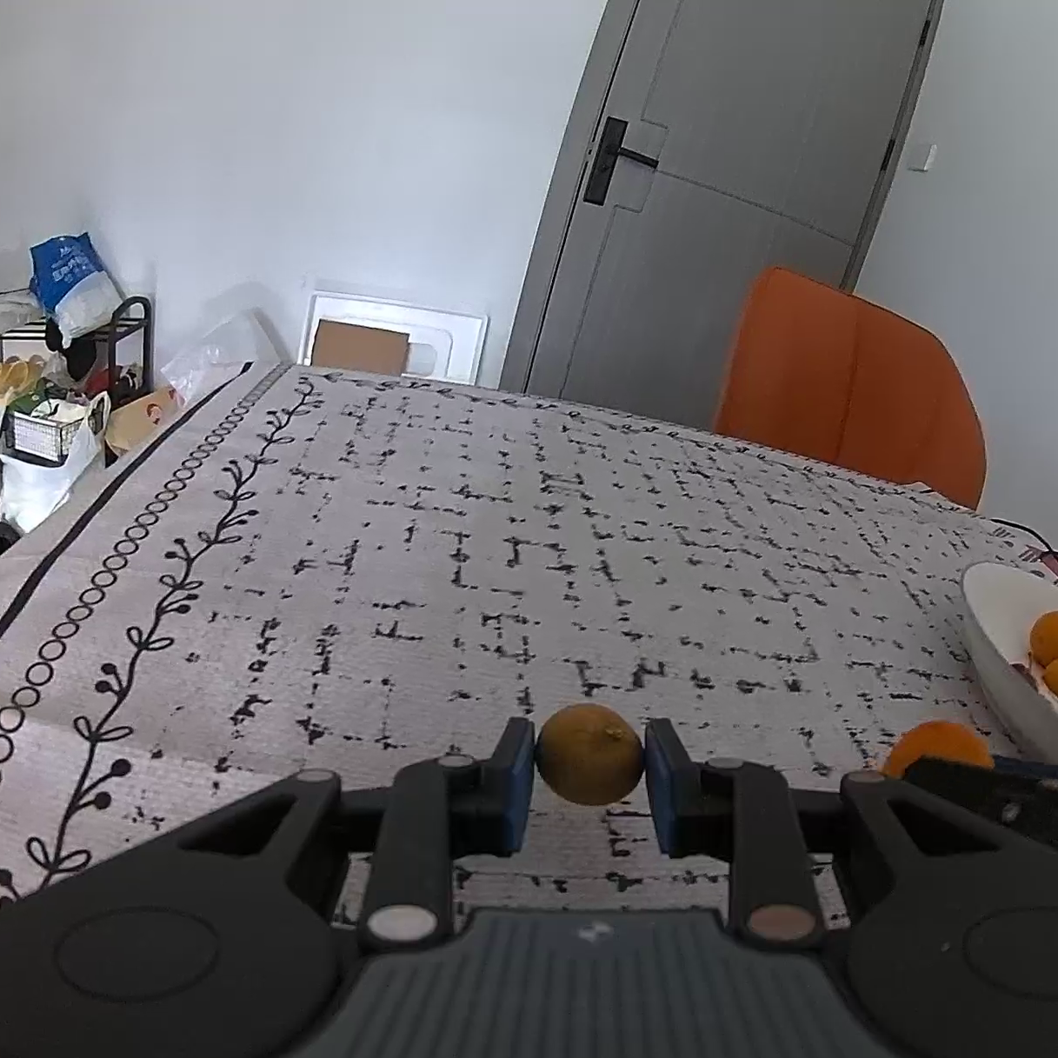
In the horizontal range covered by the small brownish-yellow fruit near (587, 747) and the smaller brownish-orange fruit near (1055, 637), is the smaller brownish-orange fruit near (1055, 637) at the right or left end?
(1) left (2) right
(2)
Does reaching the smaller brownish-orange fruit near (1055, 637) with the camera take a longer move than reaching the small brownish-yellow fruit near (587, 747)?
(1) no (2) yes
(2)
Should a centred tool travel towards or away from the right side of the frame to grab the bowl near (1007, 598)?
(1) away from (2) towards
(2)
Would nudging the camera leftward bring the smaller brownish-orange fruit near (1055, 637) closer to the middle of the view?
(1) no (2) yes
(1)
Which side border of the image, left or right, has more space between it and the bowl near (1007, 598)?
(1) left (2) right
(1)
